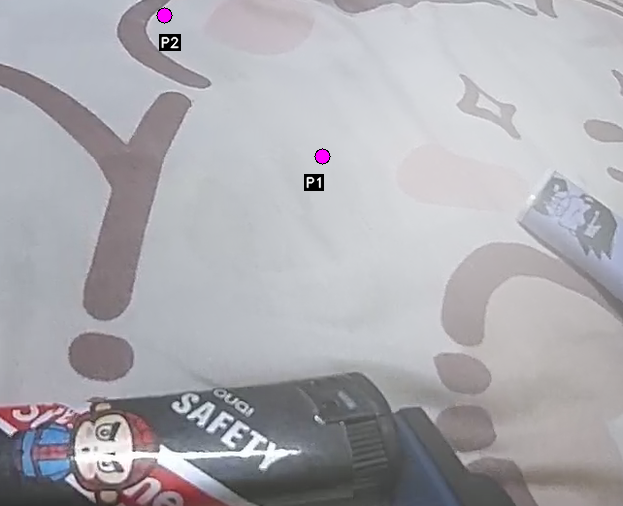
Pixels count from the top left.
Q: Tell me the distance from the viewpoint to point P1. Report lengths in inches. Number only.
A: 6.8
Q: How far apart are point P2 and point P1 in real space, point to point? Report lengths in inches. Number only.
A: 4.0
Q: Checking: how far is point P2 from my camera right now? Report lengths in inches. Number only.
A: 8.8
